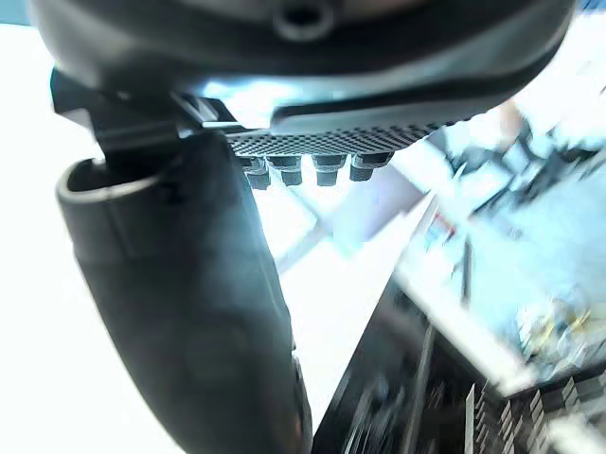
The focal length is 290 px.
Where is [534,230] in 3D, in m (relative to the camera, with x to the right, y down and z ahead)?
(1.029, -0.010, 1.280)

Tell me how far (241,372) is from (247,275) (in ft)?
0.07

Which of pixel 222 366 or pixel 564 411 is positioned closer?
pixel 222 366

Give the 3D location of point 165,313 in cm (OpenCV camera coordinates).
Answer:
(-2.6, 1.5, 5.2)

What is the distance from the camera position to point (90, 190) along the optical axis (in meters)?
0.05

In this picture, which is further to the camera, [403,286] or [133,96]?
[403,286]

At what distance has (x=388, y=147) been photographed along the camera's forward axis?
0.09 meters

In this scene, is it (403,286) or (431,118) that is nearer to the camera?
(431,118)

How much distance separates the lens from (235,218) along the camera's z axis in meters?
0.06

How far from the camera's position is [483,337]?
56.8 centimetres

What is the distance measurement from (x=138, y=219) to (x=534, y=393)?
55.4 centimetres

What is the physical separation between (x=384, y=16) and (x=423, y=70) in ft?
0.04

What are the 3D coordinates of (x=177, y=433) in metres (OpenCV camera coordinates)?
(-0.027, 0.042, 0.060)

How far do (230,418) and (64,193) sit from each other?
0.177ft

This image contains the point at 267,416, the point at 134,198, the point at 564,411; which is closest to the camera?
the point at 134,198

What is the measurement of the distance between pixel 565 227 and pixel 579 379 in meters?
1.22

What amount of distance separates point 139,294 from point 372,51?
0.06m

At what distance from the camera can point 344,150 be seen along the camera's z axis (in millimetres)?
92

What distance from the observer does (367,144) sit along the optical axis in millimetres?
83

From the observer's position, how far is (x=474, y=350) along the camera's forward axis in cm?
52.4

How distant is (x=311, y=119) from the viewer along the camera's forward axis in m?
0.06

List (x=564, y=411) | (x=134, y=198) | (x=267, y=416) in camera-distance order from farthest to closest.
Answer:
(x=564, y=411), (x=267, y=416), (x=134, y=198)

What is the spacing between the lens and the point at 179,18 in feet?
0.14
